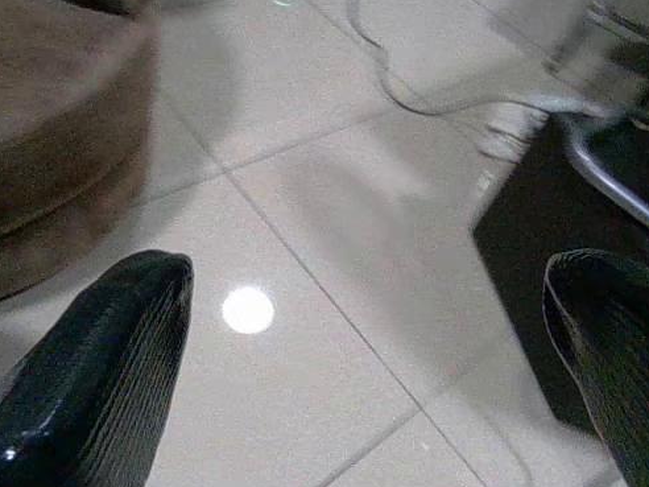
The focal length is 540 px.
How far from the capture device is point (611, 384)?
0.271 ft

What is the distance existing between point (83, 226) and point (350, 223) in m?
0.478

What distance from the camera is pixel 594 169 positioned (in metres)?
0.729

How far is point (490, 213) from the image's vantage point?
3.356ft

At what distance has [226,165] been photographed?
3.589 ft

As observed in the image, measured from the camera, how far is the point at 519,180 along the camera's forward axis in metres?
0.923

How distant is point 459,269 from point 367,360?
276 millimetres

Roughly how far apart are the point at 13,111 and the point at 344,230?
0.607 m

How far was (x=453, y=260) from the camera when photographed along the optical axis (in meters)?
1.046

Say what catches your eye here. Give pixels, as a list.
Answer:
- thin dark cable (406, 106)

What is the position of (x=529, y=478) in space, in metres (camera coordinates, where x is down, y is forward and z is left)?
(0.350, 0.819, -0.307)

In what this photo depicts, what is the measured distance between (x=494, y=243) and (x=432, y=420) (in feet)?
1.163

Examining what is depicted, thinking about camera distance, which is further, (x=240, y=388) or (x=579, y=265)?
(x=240, y=388)

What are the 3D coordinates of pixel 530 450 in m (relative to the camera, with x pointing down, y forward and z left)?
(0.319, 0.845, -0.319)

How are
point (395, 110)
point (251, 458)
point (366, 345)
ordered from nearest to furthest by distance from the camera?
point (251, 458) < point (366, 345) < point (395, 110)

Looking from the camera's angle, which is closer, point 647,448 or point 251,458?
point 647,448

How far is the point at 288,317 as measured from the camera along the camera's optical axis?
91.3 centimetres

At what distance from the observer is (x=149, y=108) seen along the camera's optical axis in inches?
33.41
